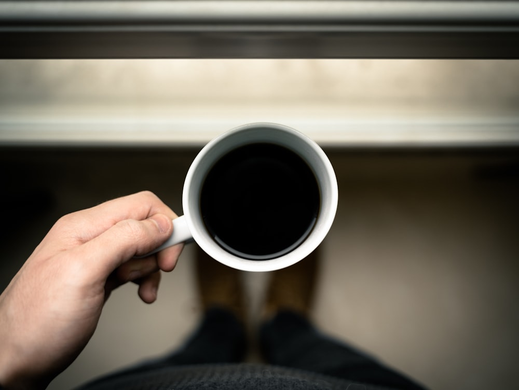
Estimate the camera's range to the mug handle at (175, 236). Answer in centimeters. Close to 23.6 cm.
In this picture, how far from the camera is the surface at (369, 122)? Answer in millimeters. 354 mm or so.
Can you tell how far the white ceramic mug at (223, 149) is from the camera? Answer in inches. 9.7 in.
